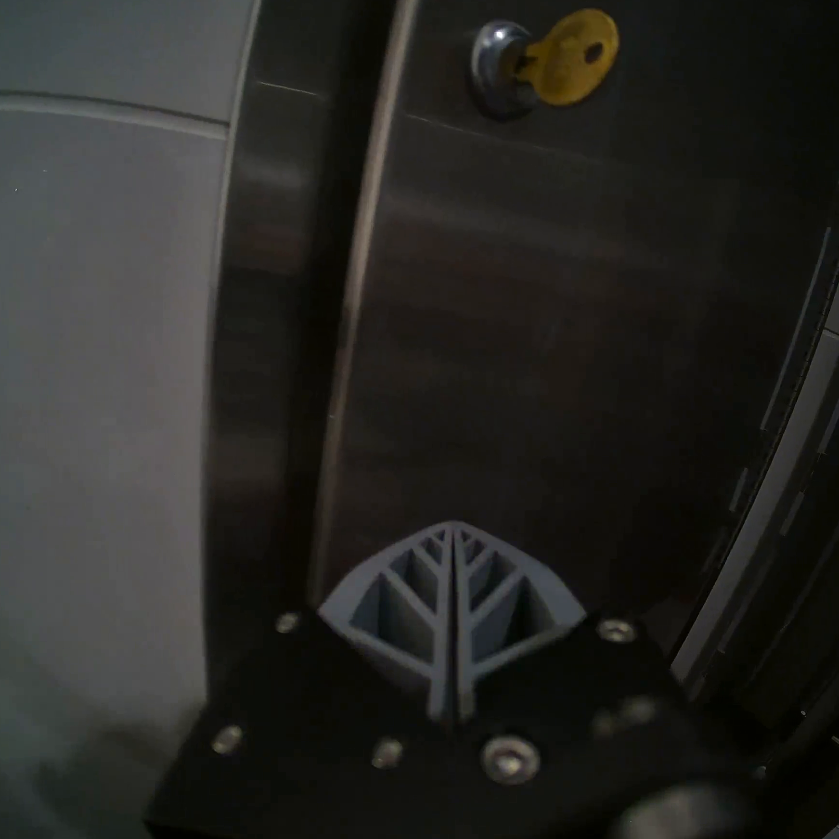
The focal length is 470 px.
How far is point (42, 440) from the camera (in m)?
0.102
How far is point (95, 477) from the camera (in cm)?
11.3
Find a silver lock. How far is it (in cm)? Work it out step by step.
Position in the image: (497, 70)
Opposite edges: (498, 19), (503, 119)
Size in pixels = √((503 - 498)² + (119 - 19)²) = 100 px
Real size ≈ 2.8 cm
Depth = focal length × real size / size in pixels = 470 × 2.8 / 100 = 13.2 cm
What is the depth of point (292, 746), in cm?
5.4
